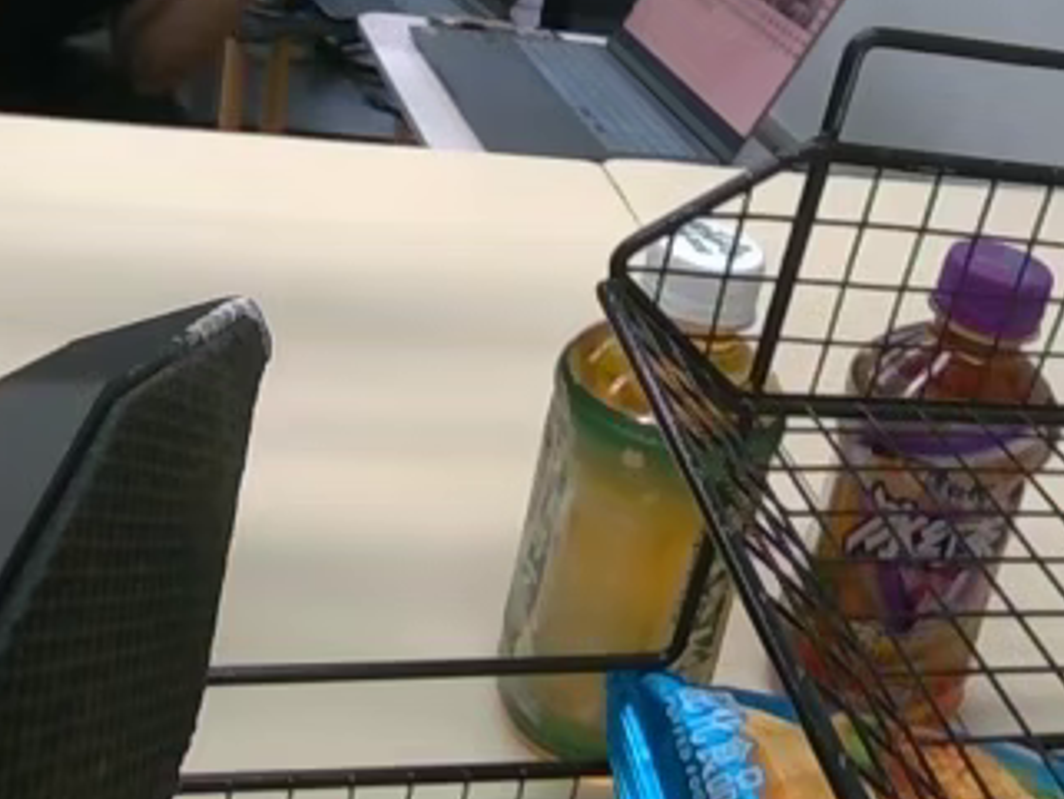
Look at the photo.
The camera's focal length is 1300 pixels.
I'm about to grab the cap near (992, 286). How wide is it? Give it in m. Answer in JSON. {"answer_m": 0.029}
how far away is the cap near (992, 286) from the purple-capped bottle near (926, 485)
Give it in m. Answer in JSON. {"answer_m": 0.055}
